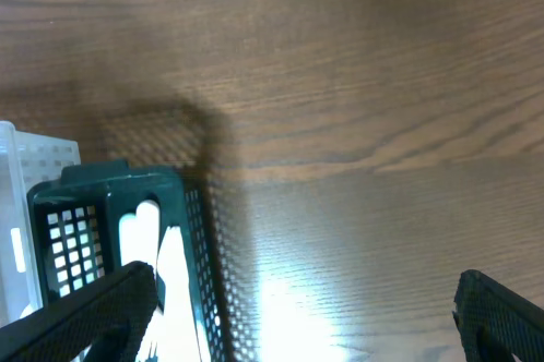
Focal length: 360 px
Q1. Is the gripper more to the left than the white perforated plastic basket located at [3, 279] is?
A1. No.

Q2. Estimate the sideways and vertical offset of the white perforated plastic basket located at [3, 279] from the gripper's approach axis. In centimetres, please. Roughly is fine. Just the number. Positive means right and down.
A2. [-31, 19]

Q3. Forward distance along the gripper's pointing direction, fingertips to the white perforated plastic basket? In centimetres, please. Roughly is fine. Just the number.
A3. 21

